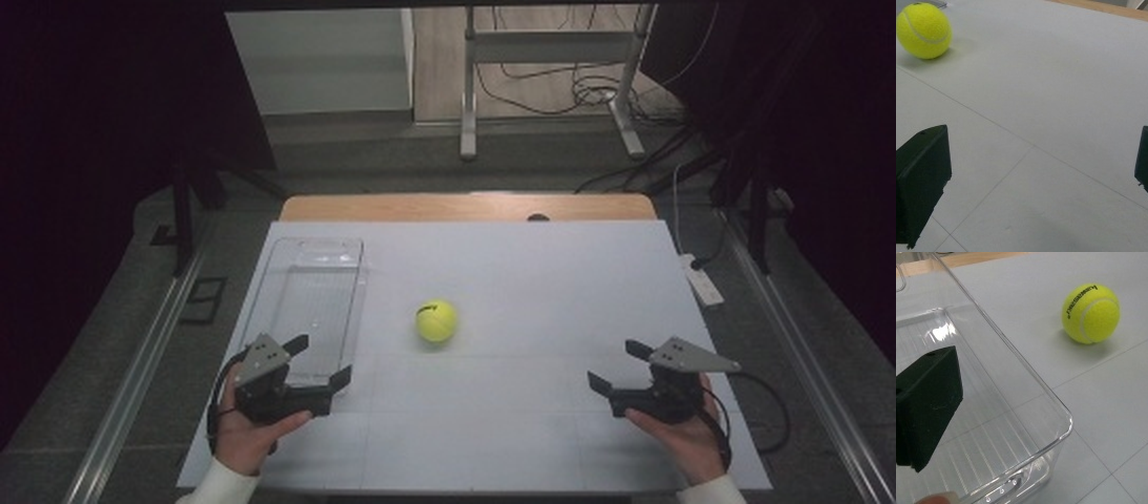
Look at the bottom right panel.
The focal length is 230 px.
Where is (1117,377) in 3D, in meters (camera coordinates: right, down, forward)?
(0.103, -0.001, 0.237)

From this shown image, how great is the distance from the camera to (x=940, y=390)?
84 millimetres

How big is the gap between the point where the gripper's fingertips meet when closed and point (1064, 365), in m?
0.144

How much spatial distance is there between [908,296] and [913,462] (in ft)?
0.911

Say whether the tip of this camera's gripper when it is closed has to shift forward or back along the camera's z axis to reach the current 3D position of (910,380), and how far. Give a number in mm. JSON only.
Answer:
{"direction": "back", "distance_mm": 34}

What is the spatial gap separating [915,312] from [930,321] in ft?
0.095

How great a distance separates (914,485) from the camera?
164 millimetres

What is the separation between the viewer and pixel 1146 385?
0.758ft

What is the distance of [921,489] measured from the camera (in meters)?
0.163

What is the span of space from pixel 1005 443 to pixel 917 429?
0.403 feet

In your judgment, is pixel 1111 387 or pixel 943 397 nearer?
pixel 943 397

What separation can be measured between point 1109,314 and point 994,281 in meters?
0.209

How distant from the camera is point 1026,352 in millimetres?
259

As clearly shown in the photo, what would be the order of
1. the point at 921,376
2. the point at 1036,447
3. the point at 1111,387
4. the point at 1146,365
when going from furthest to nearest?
1. the point at 1146,365
2. the point at 1111,387
3. the point at 1036,447
4. the point at 921,376

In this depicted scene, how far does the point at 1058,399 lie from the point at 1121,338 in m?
0.201

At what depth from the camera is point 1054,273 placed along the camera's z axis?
15.50 inches

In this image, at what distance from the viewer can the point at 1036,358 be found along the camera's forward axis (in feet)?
0.829

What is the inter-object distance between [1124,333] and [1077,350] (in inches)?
3.11

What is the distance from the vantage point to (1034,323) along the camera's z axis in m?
0.294

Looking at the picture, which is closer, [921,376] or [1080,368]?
[921,376]

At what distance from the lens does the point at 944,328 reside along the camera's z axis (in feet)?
0.933

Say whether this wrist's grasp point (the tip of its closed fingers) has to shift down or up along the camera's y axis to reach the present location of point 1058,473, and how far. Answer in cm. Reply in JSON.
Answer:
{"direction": "down", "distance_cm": 7.7}

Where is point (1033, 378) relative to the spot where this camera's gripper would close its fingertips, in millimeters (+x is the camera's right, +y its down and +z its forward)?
(-8, 5, 30)

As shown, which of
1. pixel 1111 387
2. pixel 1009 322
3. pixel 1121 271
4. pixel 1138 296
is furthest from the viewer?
pixel 1121 271

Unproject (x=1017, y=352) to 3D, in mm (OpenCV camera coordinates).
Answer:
(-3, -17, 149)

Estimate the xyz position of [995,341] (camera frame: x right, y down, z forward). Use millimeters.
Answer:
(-20, -28, 179)
